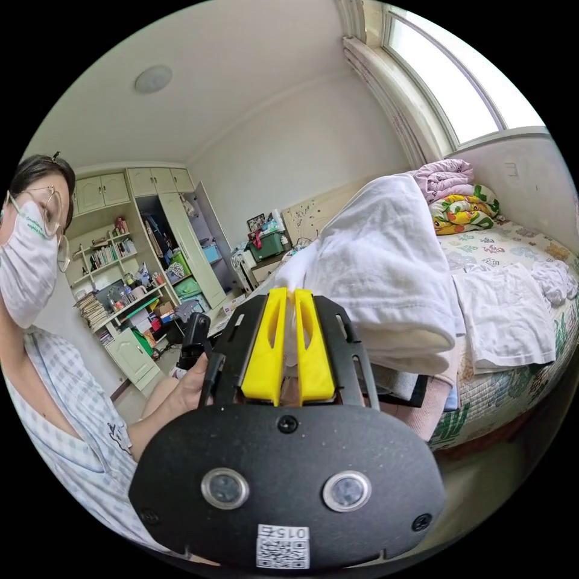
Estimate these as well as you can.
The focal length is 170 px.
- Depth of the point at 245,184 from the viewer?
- approx. 2218 mm
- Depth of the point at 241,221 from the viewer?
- approx. 2500 mm
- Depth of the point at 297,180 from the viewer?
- approx. 2009 mm
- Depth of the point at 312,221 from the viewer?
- approx. 2115 mm
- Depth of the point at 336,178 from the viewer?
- approx. 1846 mm
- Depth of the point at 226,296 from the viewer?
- approx. 2779 mm
